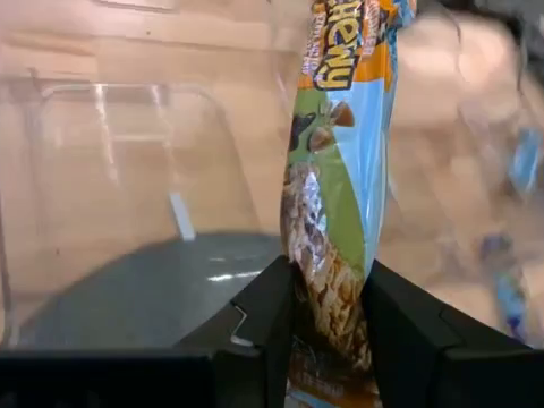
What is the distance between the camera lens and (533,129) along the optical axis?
0.533m

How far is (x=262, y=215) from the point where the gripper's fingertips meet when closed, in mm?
196

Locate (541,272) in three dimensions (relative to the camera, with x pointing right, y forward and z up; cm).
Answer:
(31.9, 41.3, -8.1)

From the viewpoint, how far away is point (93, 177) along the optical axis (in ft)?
0.869

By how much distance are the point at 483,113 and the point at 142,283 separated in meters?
0.487

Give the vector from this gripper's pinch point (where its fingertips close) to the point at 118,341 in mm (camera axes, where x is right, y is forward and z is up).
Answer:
(-111, 122, -65)

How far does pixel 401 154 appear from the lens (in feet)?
1.303

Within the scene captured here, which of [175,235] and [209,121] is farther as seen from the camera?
[209,121]

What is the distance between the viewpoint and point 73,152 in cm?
26.6

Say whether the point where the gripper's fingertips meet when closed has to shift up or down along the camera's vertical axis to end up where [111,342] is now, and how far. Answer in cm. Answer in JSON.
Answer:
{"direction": "down", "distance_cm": 6.5}

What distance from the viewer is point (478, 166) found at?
445 mm

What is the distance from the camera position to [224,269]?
0.894 ft

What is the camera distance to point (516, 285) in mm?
389

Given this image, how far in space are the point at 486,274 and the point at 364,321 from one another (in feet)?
1.170

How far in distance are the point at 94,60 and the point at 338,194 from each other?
284 mm

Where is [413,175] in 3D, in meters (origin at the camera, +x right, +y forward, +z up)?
(0.154, 0.392, 0.031)

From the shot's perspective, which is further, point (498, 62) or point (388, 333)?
point (498, 62)

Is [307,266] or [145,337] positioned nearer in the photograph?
[307,266]

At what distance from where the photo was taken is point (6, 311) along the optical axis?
0.715 ft

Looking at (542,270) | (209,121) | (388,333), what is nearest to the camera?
(388,333)

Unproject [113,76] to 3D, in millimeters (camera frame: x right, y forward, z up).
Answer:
(-126, 301, 102)

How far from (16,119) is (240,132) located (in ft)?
0.533

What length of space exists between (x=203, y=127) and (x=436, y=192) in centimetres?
25.9

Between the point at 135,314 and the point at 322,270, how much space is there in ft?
0.617

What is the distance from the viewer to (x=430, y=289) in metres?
0.340

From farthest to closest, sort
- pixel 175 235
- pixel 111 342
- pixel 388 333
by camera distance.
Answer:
pixel 175 235, pixel 111 342, pixel 388 333

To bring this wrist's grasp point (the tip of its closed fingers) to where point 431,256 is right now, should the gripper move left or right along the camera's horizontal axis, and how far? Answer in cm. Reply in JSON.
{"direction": "right", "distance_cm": 14.3}
